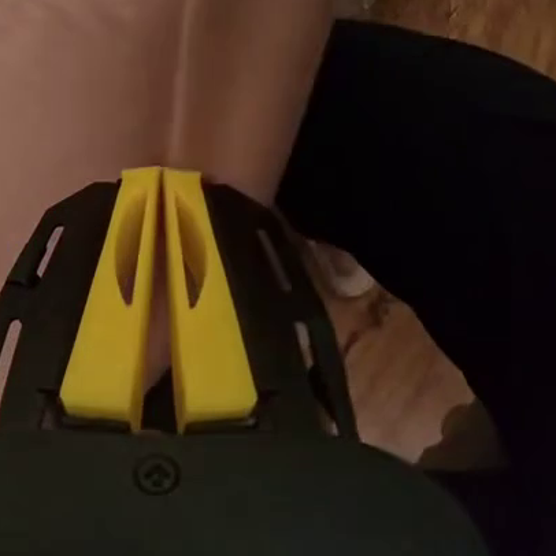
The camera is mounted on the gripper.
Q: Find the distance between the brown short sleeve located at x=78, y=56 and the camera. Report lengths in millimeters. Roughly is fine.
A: 177 mm
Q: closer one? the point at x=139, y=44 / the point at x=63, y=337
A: the point at x=63, y=337
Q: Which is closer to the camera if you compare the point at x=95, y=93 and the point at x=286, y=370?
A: the point at x=286, y=370
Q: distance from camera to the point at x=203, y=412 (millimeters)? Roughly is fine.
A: 68 mm
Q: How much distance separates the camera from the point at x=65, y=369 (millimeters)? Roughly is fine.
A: 65 mm
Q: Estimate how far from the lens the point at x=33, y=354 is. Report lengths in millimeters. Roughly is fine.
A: 64 mm
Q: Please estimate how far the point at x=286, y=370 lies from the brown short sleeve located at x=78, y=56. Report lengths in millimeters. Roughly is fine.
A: 210 mm
